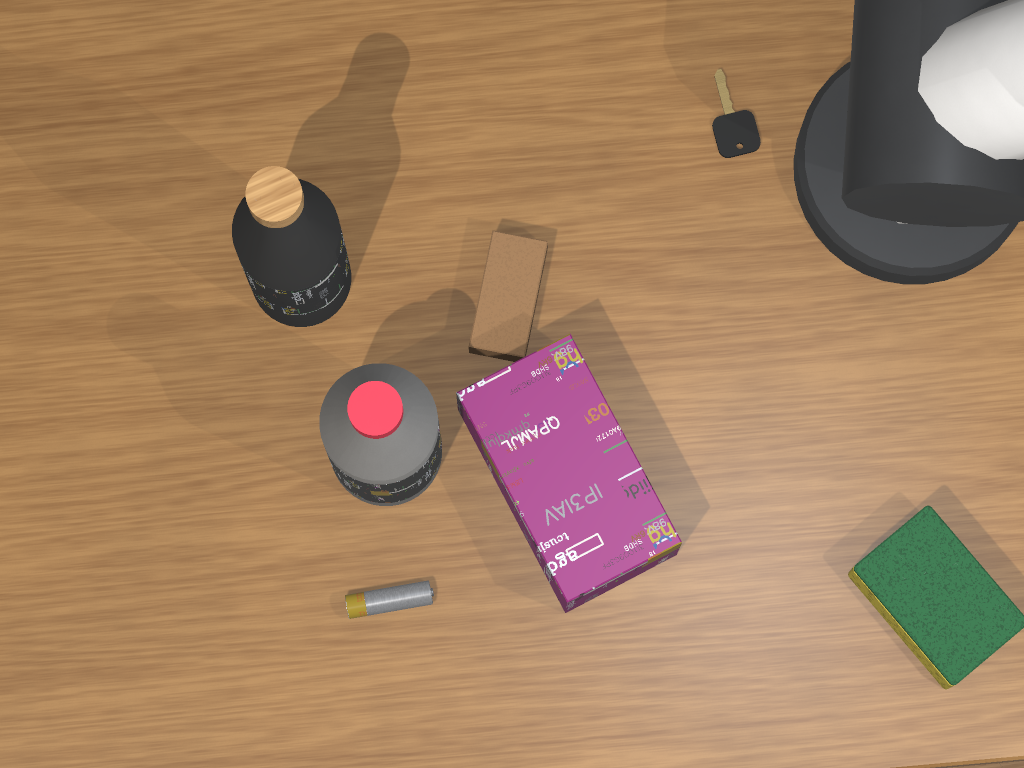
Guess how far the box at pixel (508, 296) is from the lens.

1.96 meters

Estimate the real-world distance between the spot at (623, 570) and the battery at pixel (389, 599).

0.14 meters

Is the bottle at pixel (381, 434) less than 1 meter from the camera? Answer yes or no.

no

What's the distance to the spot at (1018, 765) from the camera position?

2.67 meters

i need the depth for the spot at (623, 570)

1.89 meters

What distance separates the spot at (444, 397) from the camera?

1.98 meters

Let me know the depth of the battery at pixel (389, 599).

1.94 meters

